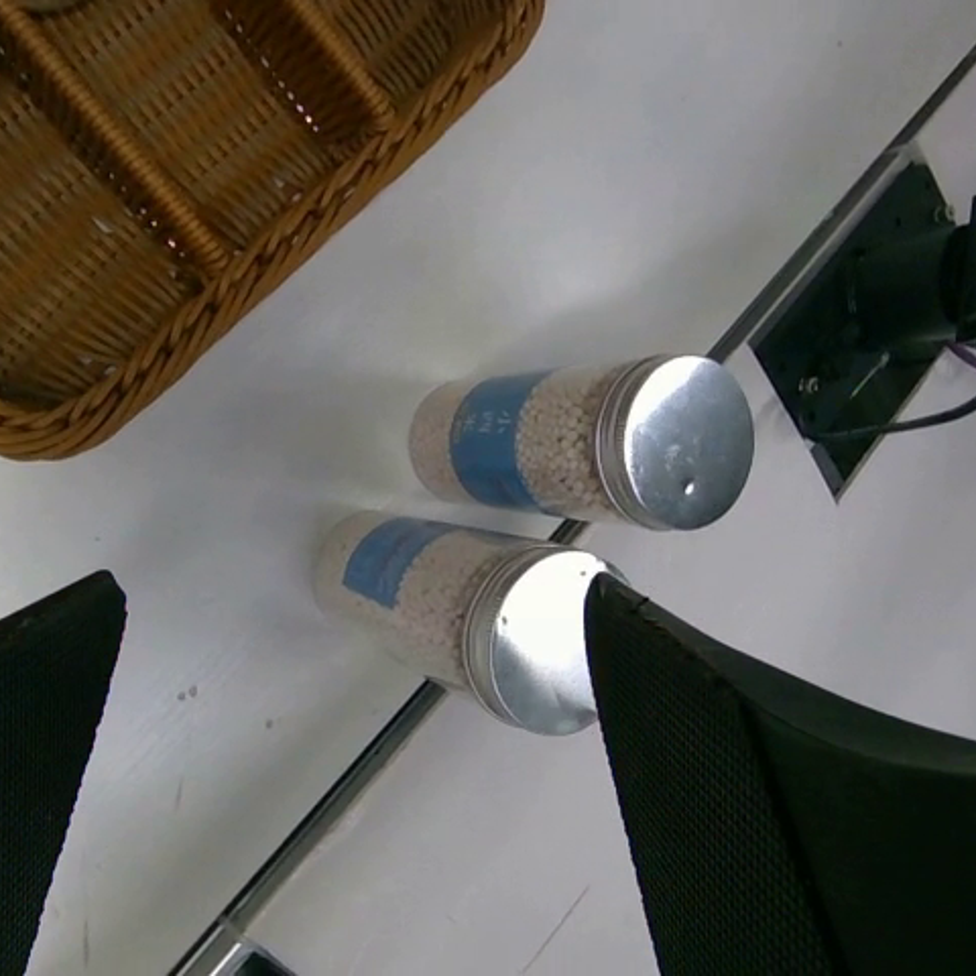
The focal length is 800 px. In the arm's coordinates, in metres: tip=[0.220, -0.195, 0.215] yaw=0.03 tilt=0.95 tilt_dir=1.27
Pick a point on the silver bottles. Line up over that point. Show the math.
Silver bottles: at (474, 611)
Where the gripper would land: (166, 532)
Offset right in the picture ≈ 0.068 m
Offset up in the picture ≈ -0.018 m
Picture right, in the arm's axes = (cos(yaw), sin(yaw)) = (cos(0.03), sin(0.03)) = (1.000, 0.030)
Picture up, in the arm's axes = (-sin(yaw), cos(yaw)) = (-0.030, 1.000)
Move = offset right * picture right + offset up * picture up = 0.068 * (1.000, 0.030) + (-0.018) * (-0.030, 1.000) = (0.069, -0.016) m
Target = tip + move = (0.220, -0.195) + (0.069, -0.016) = (0.289, -0.211) m
Distance to move = sqrt(0.069^2 + (-0.016)^2) = 0.071 m
Lined up before the move (within 0.02 m)? 0.071 >= 0.02, so no
